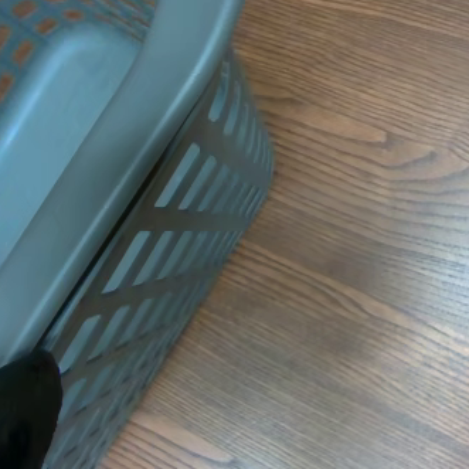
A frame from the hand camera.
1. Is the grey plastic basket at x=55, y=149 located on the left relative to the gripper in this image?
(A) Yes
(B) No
A
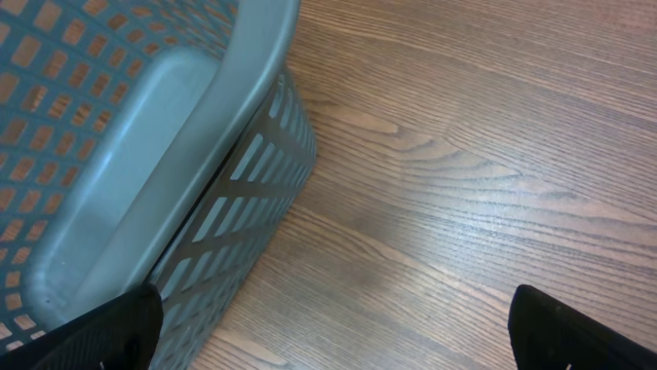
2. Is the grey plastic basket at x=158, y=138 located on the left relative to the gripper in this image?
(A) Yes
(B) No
A
